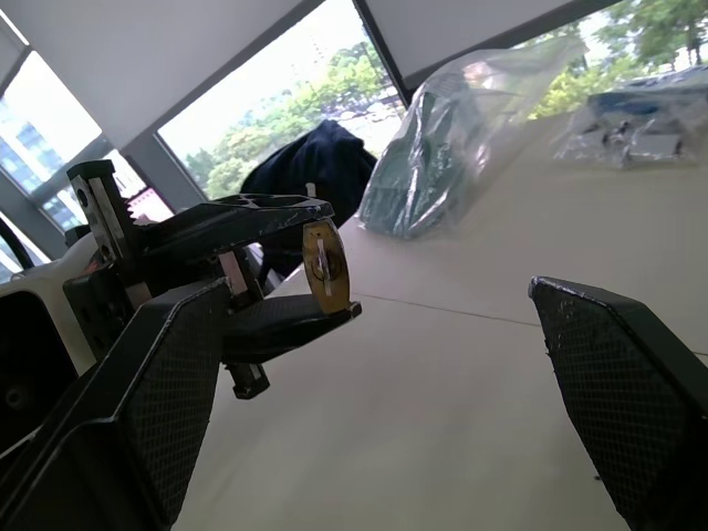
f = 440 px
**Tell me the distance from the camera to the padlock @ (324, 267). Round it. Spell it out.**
twelve centimetres

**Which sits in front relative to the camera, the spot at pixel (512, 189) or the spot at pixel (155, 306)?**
the spot at pixel (155, 306)

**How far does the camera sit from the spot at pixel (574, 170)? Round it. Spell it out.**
forty-four centimetres

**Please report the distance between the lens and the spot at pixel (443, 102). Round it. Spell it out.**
fifty-three centimetres

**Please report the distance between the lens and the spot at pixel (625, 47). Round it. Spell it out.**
eighty-seven centimetres

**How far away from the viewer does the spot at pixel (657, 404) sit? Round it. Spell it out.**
six centimetres

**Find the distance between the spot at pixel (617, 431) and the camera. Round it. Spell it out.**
seven centimetres

